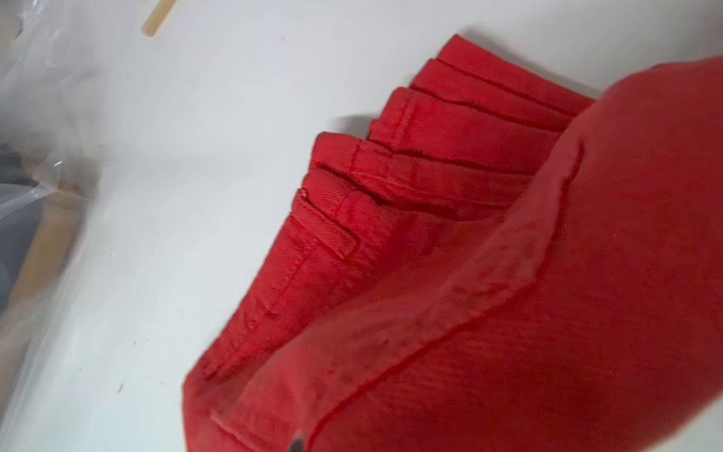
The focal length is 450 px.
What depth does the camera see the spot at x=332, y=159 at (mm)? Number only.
280

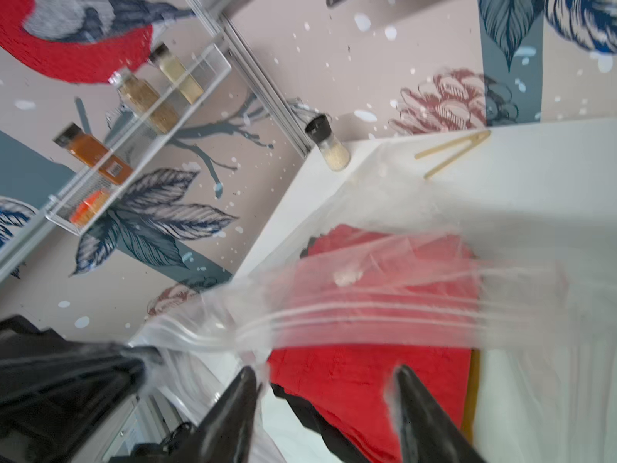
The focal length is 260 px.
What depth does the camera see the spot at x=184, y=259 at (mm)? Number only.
710

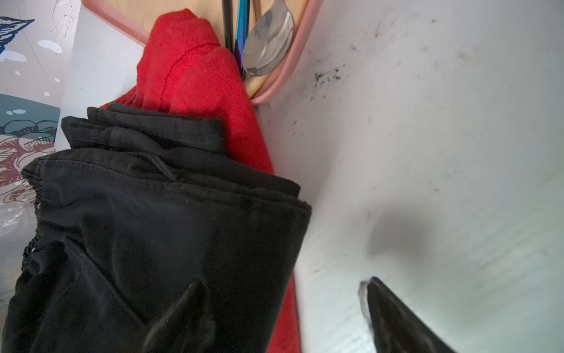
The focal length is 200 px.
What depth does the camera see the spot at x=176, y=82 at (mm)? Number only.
139

